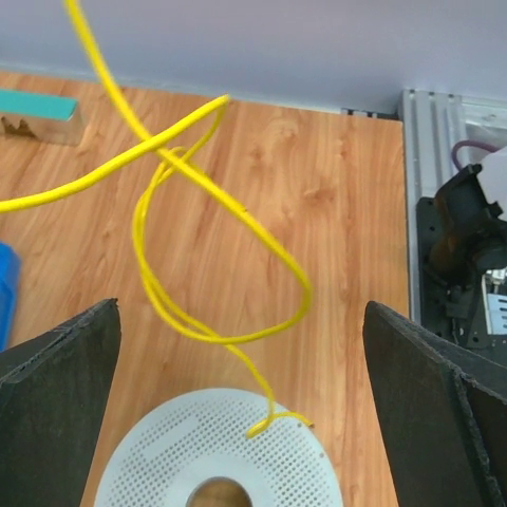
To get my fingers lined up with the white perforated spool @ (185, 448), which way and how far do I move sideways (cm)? Left by 4.9 cm
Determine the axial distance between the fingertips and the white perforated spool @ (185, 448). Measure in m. 0.036 m
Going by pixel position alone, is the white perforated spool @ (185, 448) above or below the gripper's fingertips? Below
